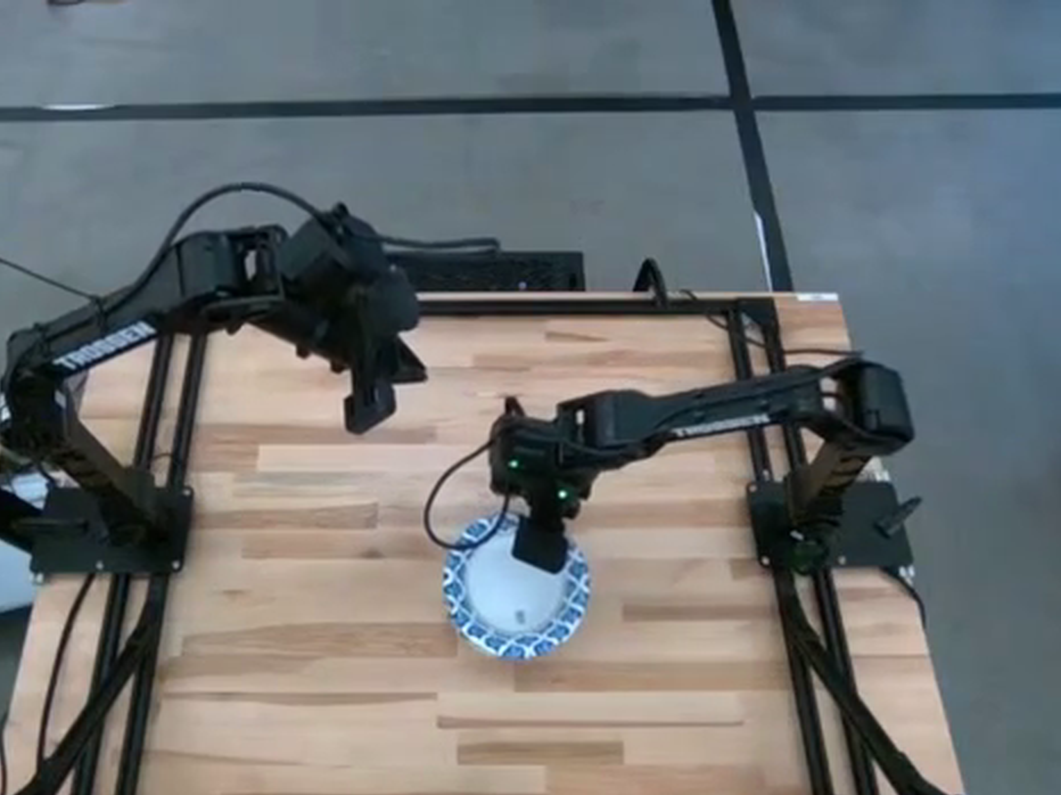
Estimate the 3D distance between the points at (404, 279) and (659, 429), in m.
0.291
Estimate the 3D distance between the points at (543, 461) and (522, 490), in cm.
6.9
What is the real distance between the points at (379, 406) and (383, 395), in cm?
1.2
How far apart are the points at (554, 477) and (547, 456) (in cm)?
5.3
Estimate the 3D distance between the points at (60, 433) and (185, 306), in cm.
22.1
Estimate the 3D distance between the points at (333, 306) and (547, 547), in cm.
37.1
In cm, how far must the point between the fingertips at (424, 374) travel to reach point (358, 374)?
10.3
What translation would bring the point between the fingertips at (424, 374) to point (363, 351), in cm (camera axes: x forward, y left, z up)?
-8.7, 5.4, 1.7
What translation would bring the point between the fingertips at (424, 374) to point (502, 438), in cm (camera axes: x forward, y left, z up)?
2.2, -8.4, -6.9
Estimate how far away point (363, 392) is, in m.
0.664
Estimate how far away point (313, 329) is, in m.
0.648
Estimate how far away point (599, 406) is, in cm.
75.1
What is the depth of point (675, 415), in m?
0.716
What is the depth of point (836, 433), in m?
0.672
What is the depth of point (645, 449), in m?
0.742
